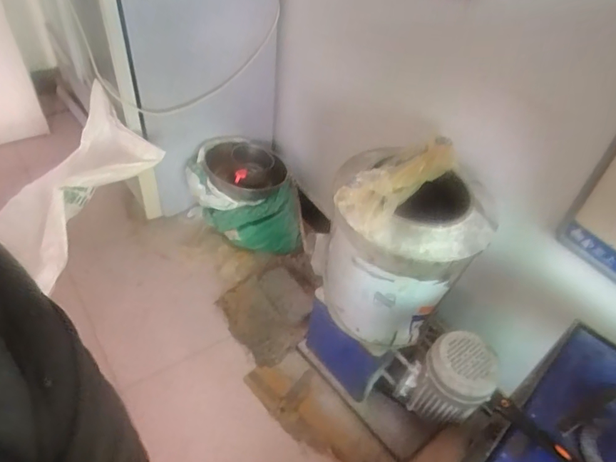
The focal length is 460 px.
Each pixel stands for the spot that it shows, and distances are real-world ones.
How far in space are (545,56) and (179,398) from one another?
1.349 meters

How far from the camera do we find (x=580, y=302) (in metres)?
1.239

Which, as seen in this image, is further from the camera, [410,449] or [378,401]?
[378,401]

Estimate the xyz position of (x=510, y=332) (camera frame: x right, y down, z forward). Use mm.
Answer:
(606, 305, 1375)

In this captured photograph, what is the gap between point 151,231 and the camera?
204.8cm

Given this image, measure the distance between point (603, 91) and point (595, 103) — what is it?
1.57 inches

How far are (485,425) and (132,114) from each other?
153.3 cm

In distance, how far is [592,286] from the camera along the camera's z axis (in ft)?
3.941

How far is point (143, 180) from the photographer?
1911 millimetres

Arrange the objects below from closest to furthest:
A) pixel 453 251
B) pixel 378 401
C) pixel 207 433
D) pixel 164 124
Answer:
1. pixel 453 251
2. pixel 207 433
3. pixel 378 401
4. pixel 164 124

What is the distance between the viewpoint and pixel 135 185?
234.6 cm

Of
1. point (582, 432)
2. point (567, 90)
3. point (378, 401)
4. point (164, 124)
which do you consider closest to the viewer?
point (582, 432)

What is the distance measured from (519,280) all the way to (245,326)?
1002 mm

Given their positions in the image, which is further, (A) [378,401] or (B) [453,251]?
(A) [378,401]

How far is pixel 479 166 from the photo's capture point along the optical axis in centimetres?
150.6

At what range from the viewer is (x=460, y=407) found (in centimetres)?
117.1

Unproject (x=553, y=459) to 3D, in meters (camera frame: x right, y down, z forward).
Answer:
(0.373, 0.347, 0.696)

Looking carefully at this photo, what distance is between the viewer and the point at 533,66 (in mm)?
1067

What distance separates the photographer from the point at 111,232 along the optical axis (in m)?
2.005

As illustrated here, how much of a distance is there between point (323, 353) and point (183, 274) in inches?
28.27

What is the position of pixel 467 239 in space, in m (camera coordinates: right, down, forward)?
(0.328, 0.018, 0.945)

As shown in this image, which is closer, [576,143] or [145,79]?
[576,143]

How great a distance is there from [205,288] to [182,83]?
817 millimetres
